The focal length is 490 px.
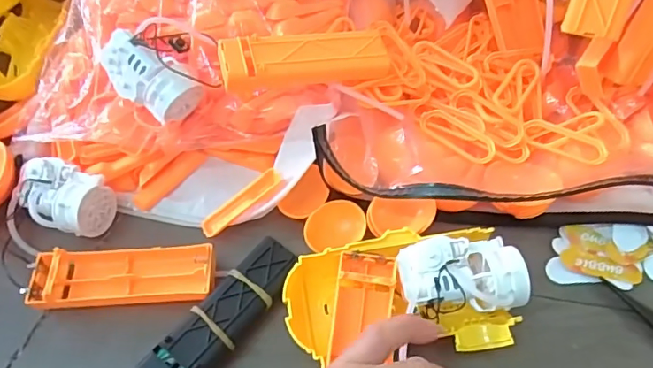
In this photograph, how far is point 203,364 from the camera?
274mm

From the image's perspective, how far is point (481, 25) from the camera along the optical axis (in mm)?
381

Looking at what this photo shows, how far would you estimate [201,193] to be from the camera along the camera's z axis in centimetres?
35.6

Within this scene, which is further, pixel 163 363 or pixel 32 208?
pixel 32 208

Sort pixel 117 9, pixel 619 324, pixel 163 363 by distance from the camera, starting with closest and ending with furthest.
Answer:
pixel 163 363, pixel 619 324, pixel 117 9

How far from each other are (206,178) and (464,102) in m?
0.194

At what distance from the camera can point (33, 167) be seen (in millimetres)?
332

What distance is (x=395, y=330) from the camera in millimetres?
230

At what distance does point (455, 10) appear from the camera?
1.257 feet

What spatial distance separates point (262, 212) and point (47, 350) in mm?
155

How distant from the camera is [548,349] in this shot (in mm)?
300

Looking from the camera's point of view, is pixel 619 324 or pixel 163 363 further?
pixel 619 324

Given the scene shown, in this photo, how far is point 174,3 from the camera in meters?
0.345

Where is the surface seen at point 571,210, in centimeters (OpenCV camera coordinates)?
(16.9, 1.8, 34.1)

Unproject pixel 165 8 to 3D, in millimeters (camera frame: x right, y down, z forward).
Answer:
(-113, -123, 347)

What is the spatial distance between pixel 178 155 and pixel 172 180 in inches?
0.74

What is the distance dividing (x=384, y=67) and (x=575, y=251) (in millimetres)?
175

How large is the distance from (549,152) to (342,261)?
0.158 metres

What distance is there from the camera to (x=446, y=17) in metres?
0.378

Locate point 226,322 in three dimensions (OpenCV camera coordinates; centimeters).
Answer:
(-5.9, 8.1, 28.8)

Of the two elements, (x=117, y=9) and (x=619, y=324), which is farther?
(x=117, y=9)

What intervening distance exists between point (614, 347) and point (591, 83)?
16.9 centimetres

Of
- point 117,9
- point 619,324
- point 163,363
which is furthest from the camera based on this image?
point 117,9
